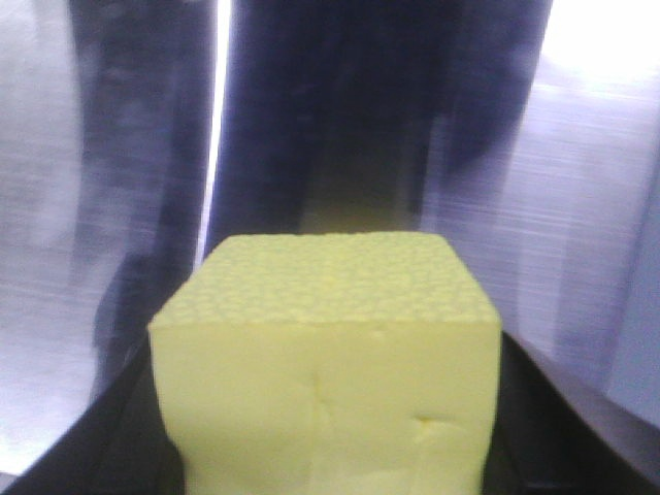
Let me know the depth of the shiny steel table at (598, 206). Roughly is fine.
Approx. 17 cm.
Is pixel (231, 179) further back in the scene than pixel (446, 438)? Write 1 for yes and 0 for no.
1
What's the depth to the yellow foam block at (325, 361)? Roughly is fine.
Approx. 8 cm.
the depth at pixel (319, 424)? Roughly is fine.
Approx. 8 cm.
What's the depth of pixel (41, 472) in this frame? Roughly is fine.
Approx. 7 cm.
